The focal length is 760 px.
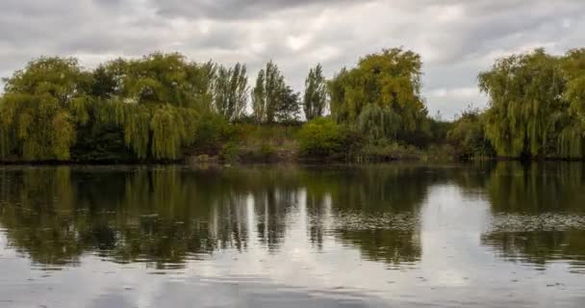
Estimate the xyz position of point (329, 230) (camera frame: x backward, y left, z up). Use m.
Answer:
(-18.20, -0.88, -1.82)

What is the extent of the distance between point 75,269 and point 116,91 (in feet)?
175

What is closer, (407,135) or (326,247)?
(326,247)

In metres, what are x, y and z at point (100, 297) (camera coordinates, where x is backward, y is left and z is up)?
(-10.89, 2.73, -2.05)

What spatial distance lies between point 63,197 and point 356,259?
17084 mm

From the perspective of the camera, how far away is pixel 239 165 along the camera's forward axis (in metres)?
62.0

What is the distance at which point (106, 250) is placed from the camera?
15219 millimetres

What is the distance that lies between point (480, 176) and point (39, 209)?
84.5ft

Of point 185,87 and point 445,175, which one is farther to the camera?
point 185,87

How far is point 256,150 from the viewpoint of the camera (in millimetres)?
68500

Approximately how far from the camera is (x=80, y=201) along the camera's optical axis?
26453mm

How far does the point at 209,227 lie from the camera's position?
19000 millimetres

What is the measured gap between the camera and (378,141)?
6838cm

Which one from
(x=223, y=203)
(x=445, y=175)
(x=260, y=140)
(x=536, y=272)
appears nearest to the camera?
(x=536, y=272)

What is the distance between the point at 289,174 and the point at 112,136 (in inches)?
840

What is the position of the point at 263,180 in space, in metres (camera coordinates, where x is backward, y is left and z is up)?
(-39.97, 1.53, -1.38)

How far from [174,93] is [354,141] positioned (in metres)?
16.5

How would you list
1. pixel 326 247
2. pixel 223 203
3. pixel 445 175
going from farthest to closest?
pixel 445 175 → pixel 223 203 → pixel 326 247

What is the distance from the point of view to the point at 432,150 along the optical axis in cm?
7231

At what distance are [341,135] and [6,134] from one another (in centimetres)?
2796

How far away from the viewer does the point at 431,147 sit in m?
72.6

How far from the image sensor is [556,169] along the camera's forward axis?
4759 cm

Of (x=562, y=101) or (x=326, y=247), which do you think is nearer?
(x=326, y=247)
